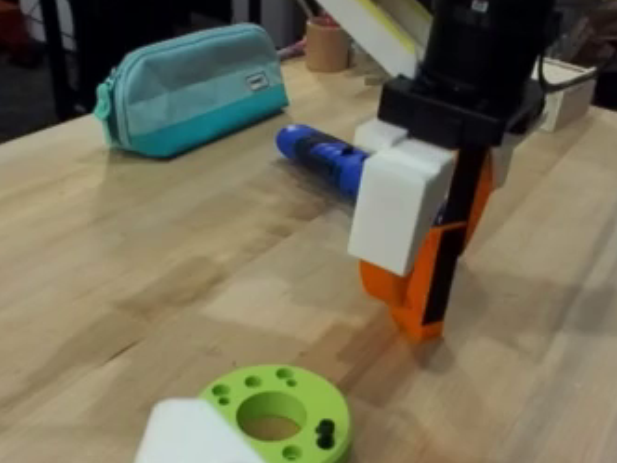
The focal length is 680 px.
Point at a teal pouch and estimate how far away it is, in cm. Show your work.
Location: (190, 84)
Opposite edges: (168, 40), (209, 142)
Size in pixels = √((209 - 168)² + (142 - 40)²) = 110 px
True size ≈ 9.9 cm
Distance from the camera = focal length × true size / size in pixels = 680 × 9.9 / 110 = 61.2 cm
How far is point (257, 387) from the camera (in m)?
0.376
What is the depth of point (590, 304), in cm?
51.0
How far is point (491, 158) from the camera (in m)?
0.380
